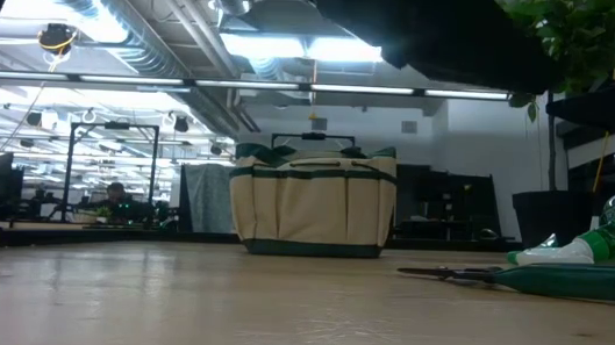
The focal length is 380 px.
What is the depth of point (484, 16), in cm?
19.1
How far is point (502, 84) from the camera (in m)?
0.237
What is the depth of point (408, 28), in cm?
21.8
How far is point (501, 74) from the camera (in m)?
0.197
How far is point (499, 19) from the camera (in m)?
0.188
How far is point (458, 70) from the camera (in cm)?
19.7
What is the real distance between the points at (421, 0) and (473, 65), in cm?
4.3
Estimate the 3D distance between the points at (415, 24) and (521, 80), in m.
0.063
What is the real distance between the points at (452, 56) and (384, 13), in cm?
6.3
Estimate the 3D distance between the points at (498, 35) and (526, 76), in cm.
2.5
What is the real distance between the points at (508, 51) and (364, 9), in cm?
8.7
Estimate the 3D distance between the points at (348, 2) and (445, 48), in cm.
6.6
